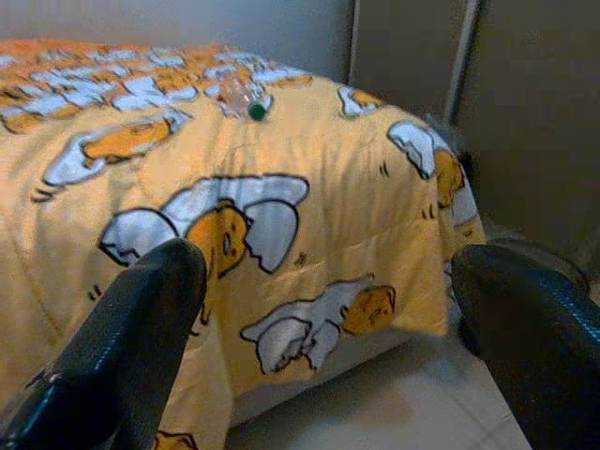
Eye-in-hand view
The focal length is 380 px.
Operator: What's the camera's distance to the green cap? Answer in a sentence.
Robot: The depth at the green cap is 654 millimeters.
Operator: what is distance of the surface at (219, 94) to the camera
Answer in a sentence.
Robot: Measured from the camera, the surface at (219, 94) is 789 millimeters away.
